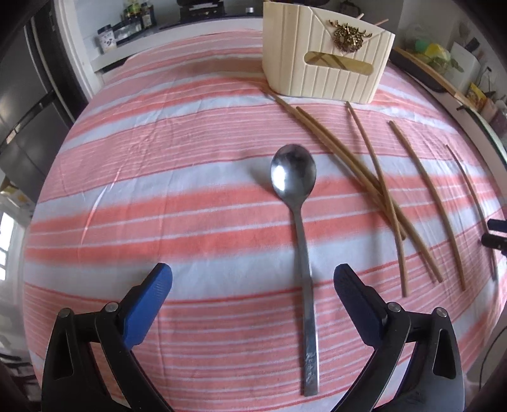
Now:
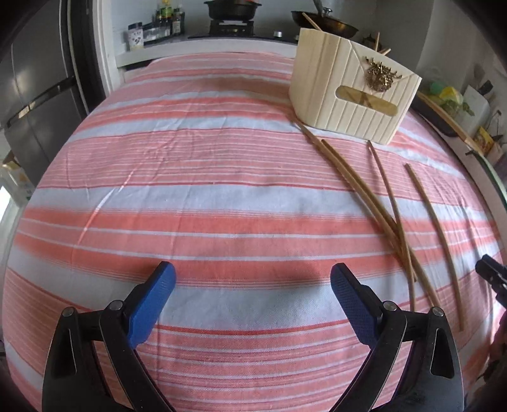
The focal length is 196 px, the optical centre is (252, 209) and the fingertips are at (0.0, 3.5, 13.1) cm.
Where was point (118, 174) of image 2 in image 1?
[107, 173]
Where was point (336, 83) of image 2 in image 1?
[304, 49]
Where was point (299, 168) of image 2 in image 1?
[274, 137]
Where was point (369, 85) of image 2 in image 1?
[339, 47]
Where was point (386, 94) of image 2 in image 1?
[357, 54]
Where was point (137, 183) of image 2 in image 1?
[125, 178]
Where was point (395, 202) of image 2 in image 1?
[377, 159]
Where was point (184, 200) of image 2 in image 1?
[167, 184]
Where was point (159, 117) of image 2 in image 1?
[139, 113]
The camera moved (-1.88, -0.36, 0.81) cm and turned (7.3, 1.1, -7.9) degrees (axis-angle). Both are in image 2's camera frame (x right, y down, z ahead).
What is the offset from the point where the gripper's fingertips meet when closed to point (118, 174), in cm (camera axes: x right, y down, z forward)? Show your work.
Same point in image 1: (107, 173)
Lens distortion: too large to triangulate
Estimated depth ~ 15.3 cm
Right of the camera ~ -12.8 cm
Down from the camera ~ -3.4 cm
From the fingertips = (right, down, depth) - fingertips = (-12.8, -3.4, 15.3) - (0.0, 3.5, 13.1) = (-12.8, -6.9, 2.2) cm
Between the fingers? no
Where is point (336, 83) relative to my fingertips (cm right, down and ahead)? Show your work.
Same point in image 1: (304, 49)
Lens distortion: too large to triangulate
Estimated depth ~ 17.2 cm
Right of the camera ~ 9.6 cm
Down from the camera ~ -14.2 cm
From the fingertips = (right, down, depth) - fingertips = (9.6, -14.2, 17.2) - (0.0, 3.5, 13.1) = (9.6, -17.7, 4.1) cm
Between the fingers? no
